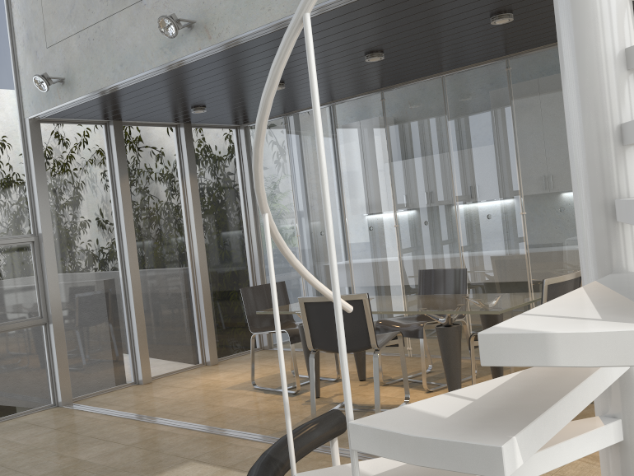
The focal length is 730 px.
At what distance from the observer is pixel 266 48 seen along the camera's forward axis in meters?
5.13

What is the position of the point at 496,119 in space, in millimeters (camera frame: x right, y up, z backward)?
(1588, 1053, -6582)

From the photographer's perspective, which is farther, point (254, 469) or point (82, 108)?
point (82, 108)

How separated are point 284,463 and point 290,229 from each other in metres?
6.01

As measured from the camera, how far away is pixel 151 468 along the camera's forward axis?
457 centimetres

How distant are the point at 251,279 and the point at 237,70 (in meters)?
3.53

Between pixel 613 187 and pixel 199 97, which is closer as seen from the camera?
pixel 613 187

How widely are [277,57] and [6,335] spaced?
562cm

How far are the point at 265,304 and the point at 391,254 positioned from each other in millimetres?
1452

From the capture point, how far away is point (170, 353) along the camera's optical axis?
7.75 metres

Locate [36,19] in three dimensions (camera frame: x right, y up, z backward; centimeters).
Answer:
(-248, 193, -635)

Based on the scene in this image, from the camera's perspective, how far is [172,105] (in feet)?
22.5

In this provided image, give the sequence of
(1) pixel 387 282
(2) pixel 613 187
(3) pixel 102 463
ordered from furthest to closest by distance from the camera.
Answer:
(1) pixel 387 282 → (3) pixel 102 463 → (2) pixel 613 187

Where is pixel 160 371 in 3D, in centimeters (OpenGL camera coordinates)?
(-165, -142, -764)

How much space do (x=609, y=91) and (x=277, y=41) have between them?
10.8 feet

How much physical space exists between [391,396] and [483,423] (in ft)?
14.8

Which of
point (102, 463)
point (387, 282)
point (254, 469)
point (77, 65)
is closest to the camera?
point (254, 469)

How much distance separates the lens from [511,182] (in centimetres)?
654

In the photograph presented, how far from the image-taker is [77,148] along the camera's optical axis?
279 inches

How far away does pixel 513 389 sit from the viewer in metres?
1.68

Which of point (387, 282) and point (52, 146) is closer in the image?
point (52, 146)

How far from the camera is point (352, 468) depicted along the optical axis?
5.11 feet

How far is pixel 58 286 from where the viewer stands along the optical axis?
669cm
